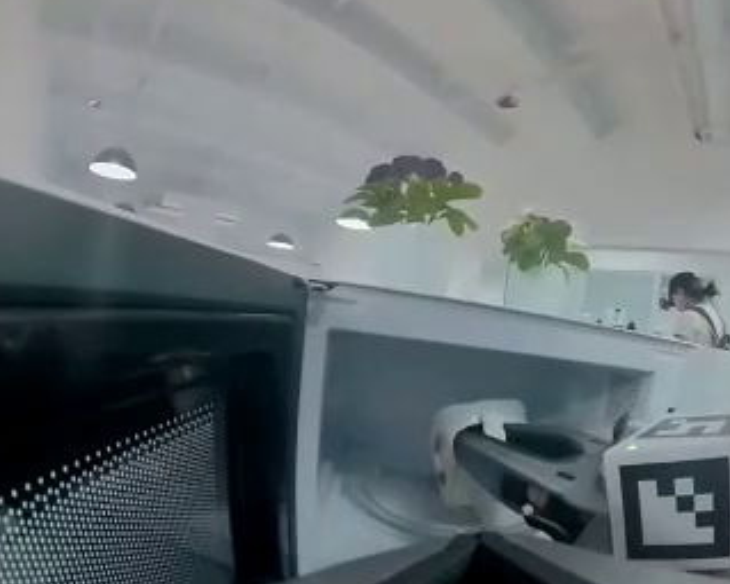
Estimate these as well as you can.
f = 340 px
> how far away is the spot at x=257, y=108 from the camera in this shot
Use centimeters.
about 444 centimeters
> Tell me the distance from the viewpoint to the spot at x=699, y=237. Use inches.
about 98 inches
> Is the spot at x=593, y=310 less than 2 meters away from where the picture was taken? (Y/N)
N
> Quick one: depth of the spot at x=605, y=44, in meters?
about 2.27 meters
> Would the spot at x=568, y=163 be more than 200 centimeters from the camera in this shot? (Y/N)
Y
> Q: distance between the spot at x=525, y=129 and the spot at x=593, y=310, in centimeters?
about 248 centimeters
